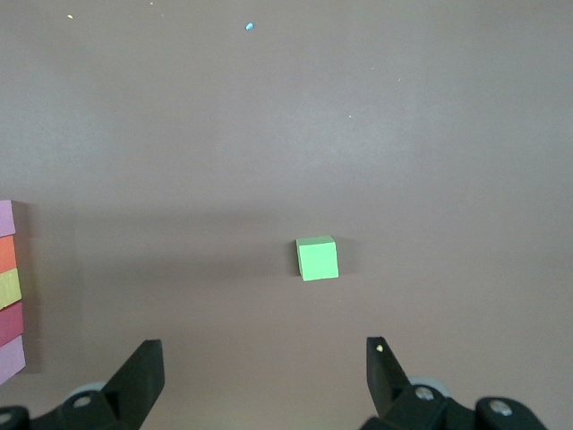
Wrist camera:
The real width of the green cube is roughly 0.061 metres.
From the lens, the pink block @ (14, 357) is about 0.614 metres away.
